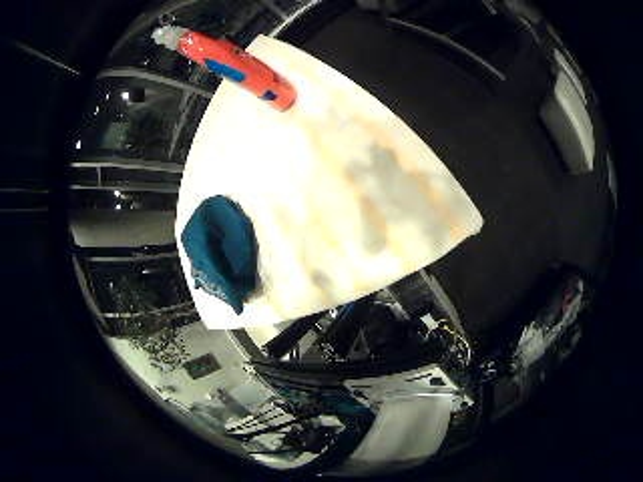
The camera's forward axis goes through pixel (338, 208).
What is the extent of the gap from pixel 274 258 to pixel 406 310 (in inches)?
20.05

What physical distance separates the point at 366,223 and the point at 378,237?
2.1cm

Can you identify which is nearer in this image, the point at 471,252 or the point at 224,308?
the point at 224,308

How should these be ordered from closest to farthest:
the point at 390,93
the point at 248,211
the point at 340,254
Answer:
the point at 340,254 < the point at 248,211 < the point at 390,93

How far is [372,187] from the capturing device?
174 mm

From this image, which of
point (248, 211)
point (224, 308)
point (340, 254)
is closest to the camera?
point (340, 254)

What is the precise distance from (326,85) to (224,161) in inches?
13.56

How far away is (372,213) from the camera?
172mm

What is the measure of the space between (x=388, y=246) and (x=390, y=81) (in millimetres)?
1022

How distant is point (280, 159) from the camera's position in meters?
0.241

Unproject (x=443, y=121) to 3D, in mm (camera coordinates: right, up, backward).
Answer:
(526, 407, -650)

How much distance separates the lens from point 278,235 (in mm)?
237

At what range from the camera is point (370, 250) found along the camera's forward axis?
171 mm

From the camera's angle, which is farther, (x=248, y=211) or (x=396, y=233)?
(x=248, y=211)

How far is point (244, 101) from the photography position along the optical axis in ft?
1.083

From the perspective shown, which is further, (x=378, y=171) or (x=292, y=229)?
(x=292, y=229)

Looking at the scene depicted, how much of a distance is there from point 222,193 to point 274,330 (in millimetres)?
990

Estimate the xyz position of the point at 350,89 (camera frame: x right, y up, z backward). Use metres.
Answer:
(0.011, 0.159, -0.190)

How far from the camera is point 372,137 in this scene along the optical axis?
0.575 ft

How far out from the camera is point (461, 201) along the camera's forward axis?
0.132 m

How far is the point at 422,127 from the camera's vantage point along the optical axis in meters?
0.698

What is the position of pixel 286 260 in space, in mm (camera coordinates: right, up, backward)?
(-92, -99, -228)

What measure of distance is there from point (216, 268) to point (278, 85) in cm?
31.9
